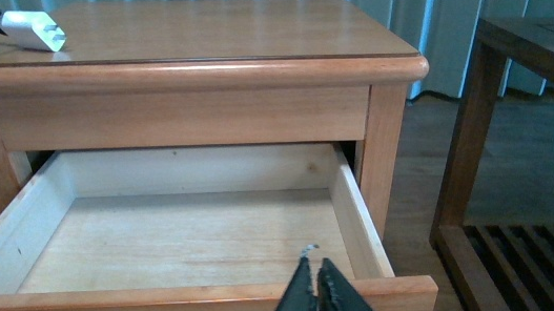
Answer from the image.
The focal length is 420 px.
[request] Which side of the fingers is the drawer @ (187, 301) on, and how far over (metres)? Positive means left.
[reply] 0.061
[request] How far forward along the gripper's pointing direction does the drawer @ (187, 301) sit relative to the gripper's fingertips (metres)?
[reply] 0.110
